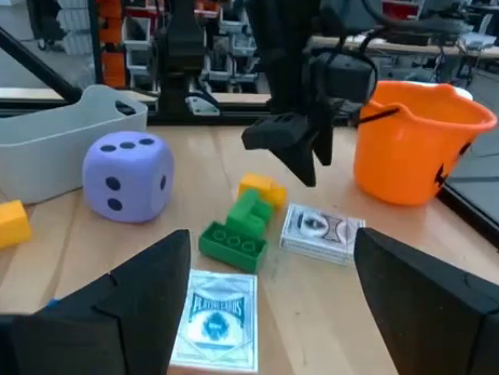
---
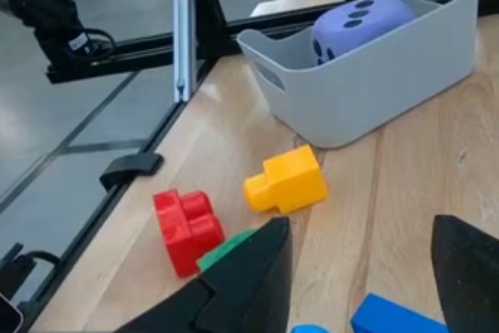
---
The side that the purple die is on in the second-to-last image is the left.
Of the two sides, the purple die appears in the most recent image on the right.
